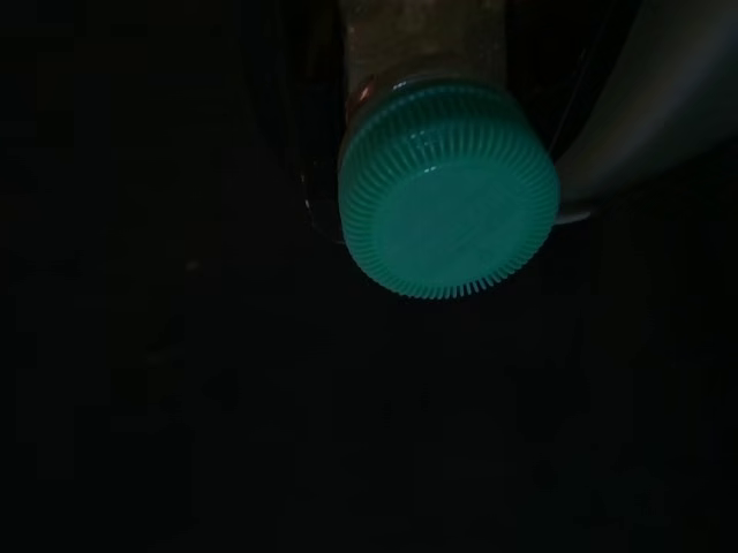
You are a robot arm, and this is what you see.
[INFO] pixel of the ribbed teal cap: [449, 202]
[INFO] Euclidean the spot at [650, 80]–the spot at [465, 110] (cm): 7.5
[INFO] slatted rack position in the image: Not in this picture
